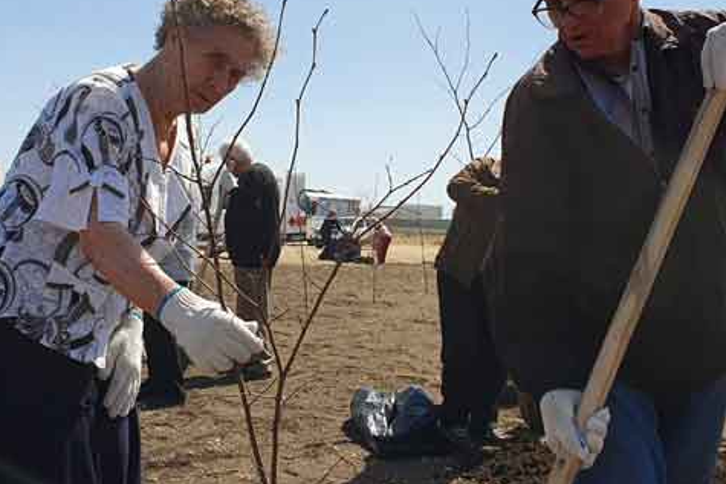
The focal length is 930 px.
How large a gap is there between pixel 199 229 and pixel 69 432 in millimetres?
730

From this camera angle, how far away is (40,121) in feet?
5.77

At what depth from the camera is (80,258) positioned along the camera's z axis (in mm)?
1747

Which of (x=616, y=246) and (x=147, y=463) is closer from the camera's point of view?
(x=616, y=246)

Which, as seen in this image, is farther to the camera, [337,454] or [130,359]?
[337,454]

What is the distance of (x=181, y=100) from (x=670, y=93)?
3.22ft

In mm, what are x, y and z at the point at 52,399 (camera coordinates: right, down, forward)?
(-586, 297, 1755)

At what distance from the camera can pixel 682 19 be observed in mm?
2023

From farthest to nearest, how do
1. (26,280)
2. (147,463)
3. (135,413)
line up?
(147,463) → (135,413) → (26,280)

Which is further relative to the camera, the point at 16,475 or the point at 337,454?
the point at 337,454

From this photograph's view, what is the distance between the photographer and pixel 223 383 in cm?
624

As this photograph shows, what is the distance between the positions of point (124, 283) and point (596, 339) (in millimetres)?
921

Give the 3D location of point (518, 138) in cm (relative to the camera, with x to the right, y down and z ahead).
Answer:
(30, -20, 182)

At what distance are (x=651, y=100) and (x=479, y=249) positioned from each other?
8.85 feet

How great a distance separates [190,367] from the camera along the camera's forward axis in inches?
259

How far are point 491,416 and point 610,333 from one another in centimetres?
321

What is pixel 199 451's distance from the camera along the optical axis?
4.55m

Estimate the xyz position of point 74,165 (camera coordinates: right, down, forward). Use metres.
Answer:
(-0.52, -0.14, 1.66)

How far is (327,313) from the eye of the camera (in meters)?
10.3

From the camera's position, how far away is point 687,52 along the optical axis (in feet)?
6.34

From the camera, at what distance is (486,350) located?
4.61 m

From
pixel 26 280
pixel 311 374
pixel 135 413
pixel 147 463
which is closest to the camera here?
pixel 26 280

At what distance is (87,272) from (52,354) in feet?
0.55
